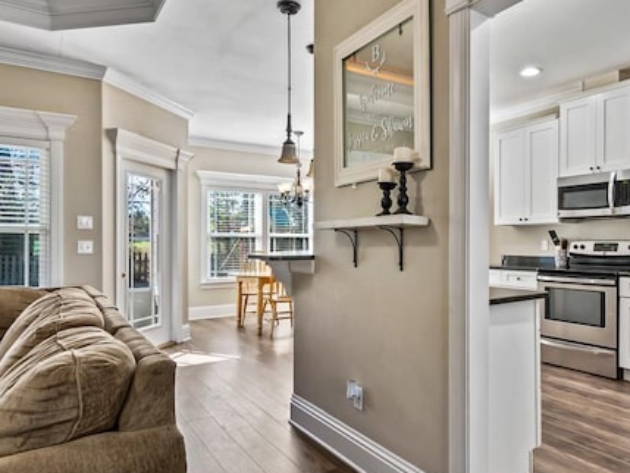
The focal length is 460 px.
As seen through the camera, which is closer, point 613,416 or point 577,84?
point 613,416

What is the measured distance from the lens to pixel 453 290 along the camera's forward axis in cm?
182

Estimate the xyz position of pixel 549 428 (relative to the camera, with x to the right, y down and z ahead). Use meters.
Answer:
(1.45, 1.18, 2.85)

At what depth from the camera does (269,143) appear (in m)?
7.36

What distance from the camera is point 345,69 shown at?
254 cm

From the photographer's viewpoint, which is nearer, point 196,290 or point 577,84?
point 577,84

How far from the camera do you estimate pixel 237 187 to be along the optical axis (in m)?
7.34

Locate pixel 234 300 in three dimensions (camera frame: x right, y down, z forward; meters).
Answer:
(-1.26, 1.00, 7.29)

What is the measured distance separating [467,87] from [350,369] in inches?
59.9

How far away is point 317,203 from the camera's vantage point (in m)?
2.81

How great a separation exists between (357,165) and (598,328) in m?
2.94

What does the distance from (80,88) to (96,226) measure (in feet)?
4.02

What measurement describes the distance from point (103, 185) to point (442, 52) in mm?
3382

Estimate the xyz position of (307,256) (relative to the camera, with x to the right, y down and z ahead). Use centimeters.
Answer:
(-4, 12, 287)

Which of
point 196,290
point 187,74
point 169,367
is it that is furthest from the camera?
point 196,290

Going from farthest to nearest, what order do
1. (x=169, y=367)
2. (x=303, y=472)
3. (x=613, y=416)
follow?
(x=613, y=416)
(x=303, y=472)
(x=169, y=367)

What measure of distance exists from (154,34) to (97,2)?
42 cm

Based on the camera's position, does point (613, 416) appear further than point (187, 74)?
No

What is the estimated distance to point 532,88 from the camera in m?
4.63

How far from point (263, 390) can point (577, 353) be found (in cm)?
279

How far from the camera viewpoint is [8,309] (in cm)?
286

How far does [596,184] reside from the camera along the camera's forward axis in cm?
427

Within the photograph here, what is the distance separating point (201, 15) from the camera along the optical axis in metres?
3.20
